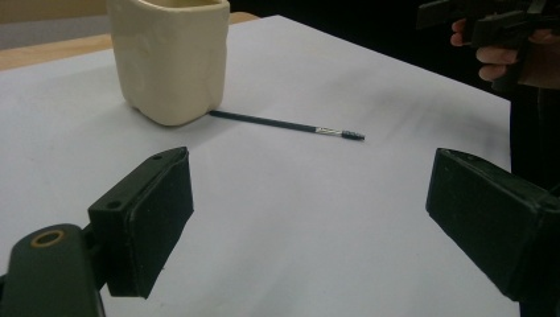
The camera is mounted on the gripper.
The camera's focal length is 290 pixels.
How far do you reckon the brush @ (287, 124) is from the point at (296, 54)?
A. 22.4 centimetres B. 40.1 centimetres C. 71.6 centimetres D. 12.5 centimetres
A
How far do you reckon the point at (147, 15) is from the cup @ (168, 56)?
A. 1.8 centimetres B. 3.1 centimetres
B
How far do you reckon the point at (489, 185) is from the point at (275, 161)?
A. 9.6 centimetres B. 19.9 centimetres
B
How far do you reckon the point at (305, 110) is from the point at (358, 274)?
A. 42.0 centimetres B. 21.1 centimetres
B
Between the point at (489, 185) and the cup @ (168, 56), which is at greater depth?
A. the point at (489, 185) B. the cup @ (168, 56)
B
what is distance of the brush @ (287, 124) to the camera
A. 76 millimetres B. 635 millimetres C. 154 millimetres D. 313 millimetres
D
